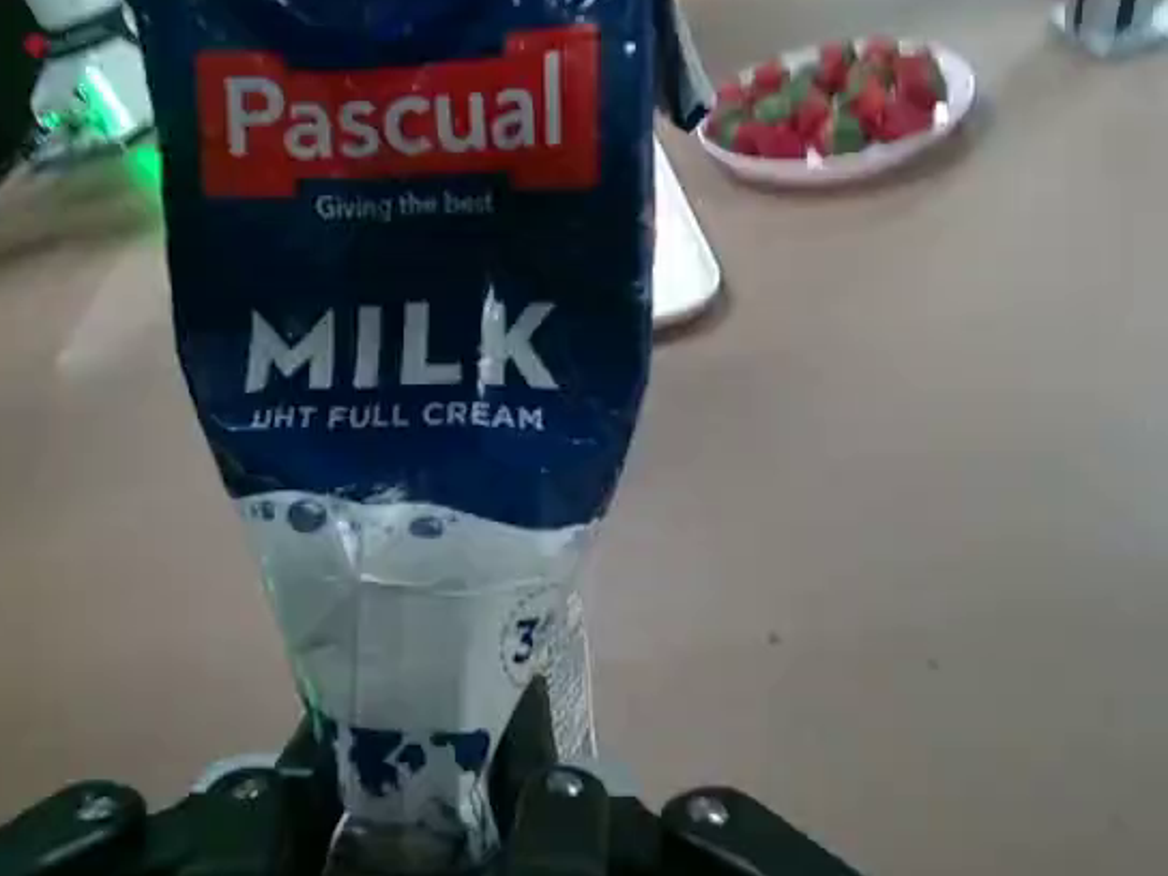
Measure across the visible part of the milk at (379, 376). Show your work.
True size ≈ 5.6 cm
Edge pixels: (193, 400), (651, 343)
Size in the image = √((651 - 193)² + (400 - 343)²) = 462 px
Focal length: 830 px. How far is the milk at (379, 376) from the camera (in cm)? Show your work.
Distance = focal length · true size / size in the image = 830 · 5.6 / 462 = 10.1 cm
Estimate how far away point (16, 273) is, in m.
0.870
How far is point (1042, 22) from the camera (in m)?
0.621
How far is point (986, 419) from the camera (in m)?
0.377
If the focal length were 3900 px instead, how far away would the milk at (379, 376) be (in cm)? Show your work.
Distance = focal length · true size / size in the image = 3900 · 5.6 / 462 = 47.3 cm
